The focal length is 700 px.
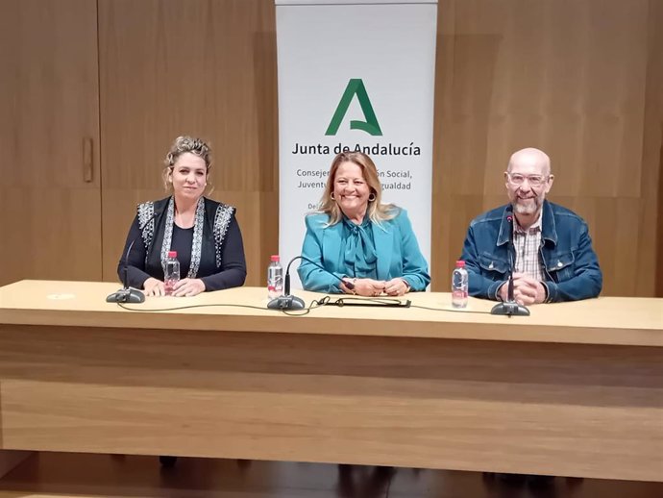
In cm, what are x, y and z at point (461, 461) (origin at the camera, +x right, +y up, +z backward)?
(44, -73, -240)

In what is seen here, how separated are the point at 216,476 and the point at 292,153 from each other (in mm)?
2040

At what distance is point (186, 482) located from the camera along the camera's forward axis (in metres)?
2.76

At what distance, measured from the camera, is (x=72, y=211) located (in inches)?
198

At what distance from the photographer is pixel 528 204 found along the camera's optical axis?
288cm

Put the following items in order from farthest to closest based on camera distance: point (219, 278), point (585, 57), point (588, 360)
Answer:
1. point (585, 57)
2. point (219, 278)
3. point (588, 360)

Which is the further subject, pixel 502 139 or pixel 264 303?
pixel 502 139

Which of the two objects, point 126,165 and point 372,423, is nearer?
point 372,423

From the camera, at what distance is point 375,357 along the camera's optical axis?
2418 millimetres

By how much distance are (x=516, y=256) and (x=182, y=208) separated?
148 centimetres

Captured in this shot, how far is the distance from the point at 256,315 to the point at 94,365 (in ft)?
2.07

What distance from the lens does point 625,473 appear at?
2340 mm

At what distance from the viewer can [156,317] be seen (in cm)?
243

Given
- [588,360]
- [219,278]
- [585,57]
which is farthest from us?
[585,57]

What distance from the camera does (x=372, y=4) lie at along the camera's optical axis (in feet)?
13.4

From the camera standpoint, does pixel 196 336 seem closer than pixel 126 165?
Yes

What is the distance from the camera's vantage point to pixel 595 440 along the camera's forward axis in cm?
235

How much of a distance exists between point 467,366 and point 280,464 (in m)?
1.03

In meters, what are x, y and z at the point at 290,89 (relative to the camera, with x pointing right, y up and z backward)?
(-0.24, 0.94, -4.18)

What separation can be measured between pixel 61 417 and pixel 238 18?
311cm

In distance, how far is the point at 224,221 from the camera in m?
3.16

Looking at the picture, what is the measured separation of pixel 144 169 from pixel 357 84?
5.61 ft

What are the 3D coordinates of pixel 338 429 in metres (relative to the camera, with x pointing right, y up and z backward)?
(0.02, -0.62, -2.43)
